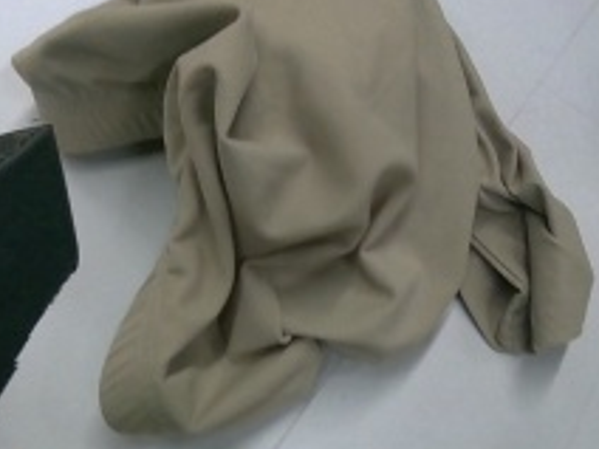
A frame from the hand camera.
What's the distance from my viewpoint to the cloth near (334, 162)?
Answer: 19.6 cm
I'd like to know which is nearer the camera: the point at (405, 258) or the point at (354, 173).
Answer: The point at (354, 173)
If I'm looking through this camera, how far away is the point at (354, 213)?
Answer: 19.2 cm
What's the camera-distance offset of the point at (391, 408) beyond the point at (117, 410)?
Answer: 4.1 cm
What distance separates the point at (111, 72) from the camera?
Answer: 21.8 cm
